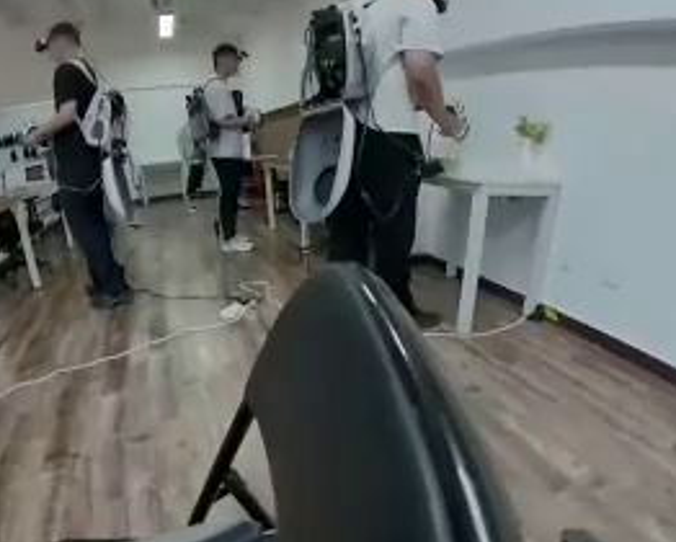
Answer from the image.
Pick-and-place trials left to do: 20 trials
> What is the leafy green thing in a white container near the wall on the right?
It is a small potted plant.
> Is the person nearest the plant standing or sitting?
Standing
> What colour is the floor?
The floor is brown.
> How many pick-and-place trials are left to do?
There are 20 trials left to do.
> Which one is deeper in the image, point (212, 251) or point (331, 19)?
point (212, 251)
